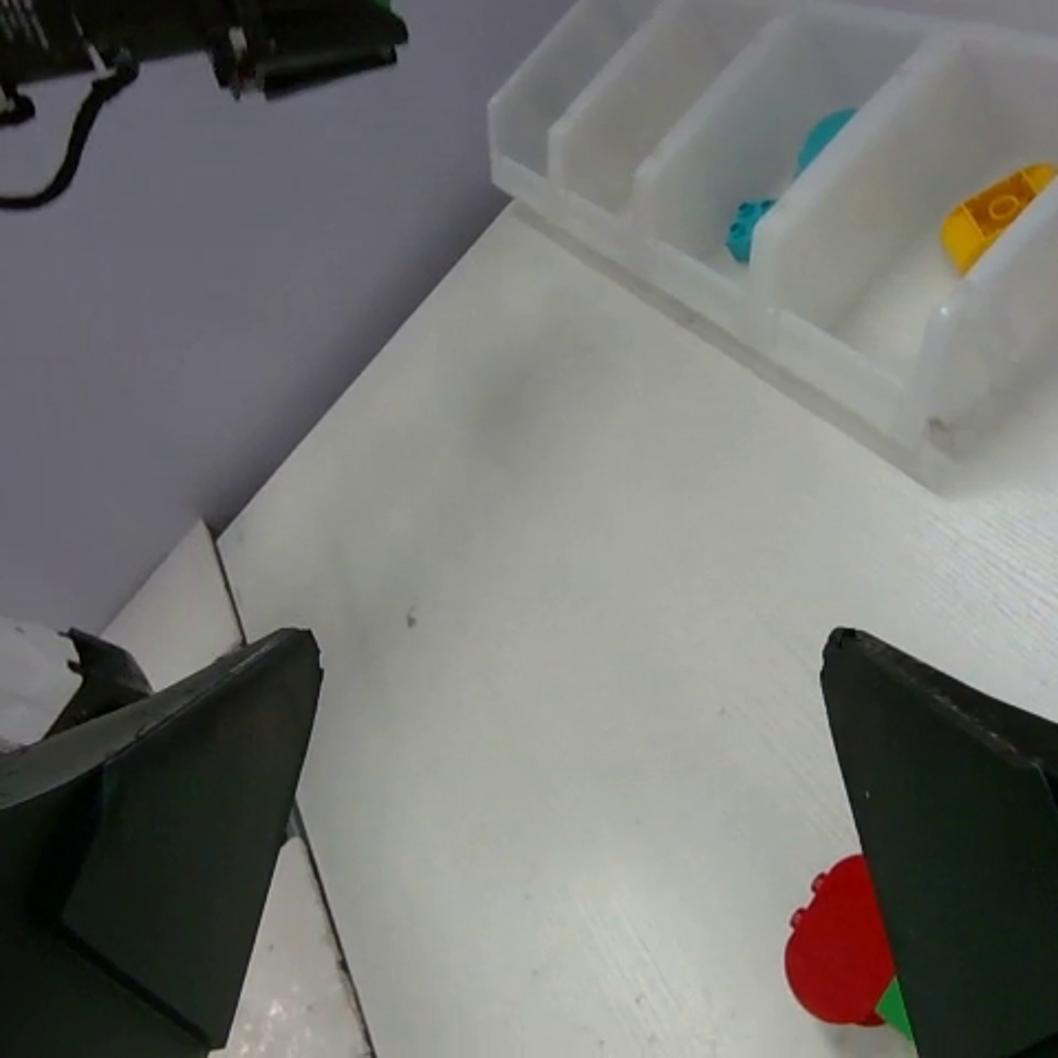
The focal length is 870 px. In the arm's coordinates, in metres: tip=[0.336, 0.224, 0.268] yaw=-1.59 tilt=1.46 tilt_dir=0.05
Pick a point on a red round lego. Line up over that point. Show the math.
Red round lego: pixel (840, 964)
Spot straight below the gripper: (955, 894)
Offset right in the picture ≈ -0.039 m
Offset up in the picture ≈ -0.025 m
Picture right, in the arm's axes = (cos(yaw), sin(yaw)) = (cos(-1.59), sin(-1.59)) = (-0.019, -1.000)
Picture up, in the arm's axes = (-sin(yaw), cos(yaw)) = (1.000, -0.019)
Move = offset right * picture right + offset up * picture up = -0.039 * (-0.019, -1.000) + (-0.025) * (1.000, -0.019) = (-0.024, 0.039) m
New position = tip + move = (0.336, 0.224) + (-0.024, 0.039) = (0.312, 0.263) m
Length of the move = sqrt((-0.024)^2 + 0.039^2) = 0.046 m
Already lined up (within 0.02 m)? 0.046 >= 0.02, so no
